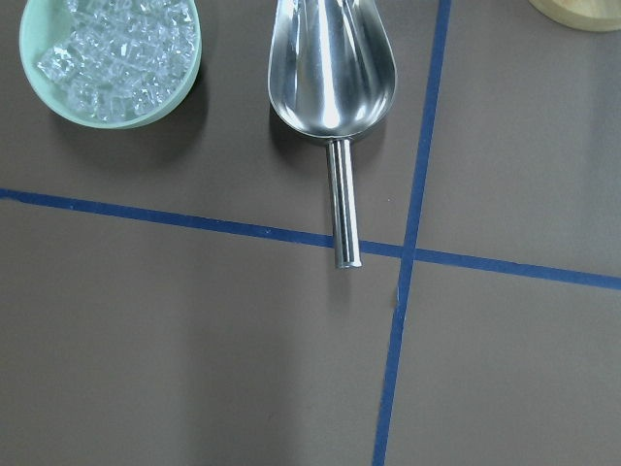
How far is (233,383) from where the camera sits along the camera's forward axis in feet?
1.222

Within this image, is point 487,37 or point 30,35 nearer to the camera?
point 30,35

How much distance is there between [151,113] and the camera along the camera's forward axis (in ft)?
1.061

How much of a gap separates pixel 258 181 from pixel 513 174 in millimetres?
211

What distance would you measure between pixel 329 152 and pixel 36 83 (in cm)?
22.3

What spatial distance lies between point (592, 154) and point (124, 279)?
401 mm

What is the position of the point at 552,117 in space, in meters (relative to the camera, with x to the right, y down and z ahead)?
(0.198, -0.094, 0.369)

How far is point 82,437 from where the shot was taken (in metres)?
0.376

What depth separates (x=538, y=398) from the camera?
36.3 cm

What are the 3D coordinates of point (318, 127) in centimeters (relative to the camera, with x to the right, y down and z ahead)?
(0.5, -8.0, 34.4)

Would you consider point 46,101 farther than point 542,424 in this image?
No

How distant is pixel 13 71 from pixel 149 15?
0.142 meters

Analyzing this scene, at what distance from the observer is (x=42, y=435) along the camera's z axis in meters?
0.377

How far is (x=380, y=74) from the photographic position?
0.341 meters

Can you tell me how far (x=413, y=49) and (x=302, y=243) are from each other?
0.611 feet

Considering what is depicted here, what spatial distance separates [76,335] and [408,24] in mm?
382

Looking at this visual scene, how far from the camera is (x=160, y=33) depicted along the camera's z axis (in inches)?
13.67

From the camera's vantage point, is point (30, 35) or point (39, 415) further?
point (39, 415)

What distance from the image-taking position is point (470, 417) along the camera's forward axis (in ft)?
1.196

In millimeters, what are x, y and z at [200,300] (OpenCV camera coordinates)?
(-93, 58, 375)

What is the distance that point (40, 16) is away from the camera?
0.339 m
